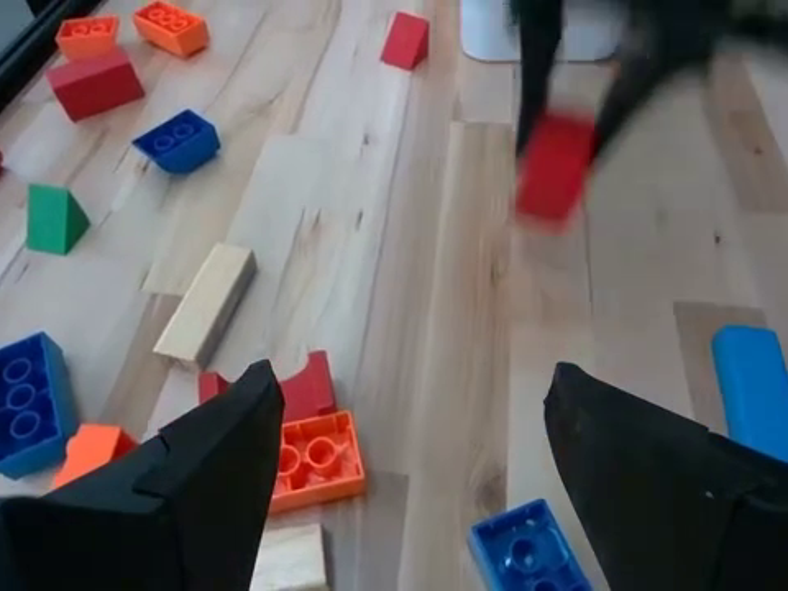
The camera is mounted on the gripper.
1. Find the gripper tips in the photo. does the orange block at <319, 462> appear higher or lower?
lower
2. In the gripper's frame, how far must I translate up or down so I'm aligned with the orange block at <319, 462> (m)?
0.093m down
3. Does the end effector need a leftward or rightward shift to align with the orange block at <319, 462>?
left
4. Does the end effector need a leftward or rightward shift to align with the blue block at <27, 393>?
left
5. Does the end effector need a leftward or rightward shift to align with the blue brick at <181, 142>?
left
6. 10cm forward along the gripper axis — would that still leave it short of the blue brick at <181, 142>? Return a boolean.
true
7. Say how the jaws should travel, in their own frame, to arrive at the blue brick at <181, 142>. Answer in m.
0.134m left, 0.034m up and 0.278m forward
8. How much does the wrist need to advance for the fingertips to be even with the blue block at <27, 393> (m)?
0.129m
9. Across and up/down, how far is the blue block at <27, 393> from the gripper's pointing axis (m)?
0.175m left and 0.075m down
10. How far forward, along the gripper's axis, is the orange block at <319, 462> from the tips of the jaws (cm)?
10.1cm
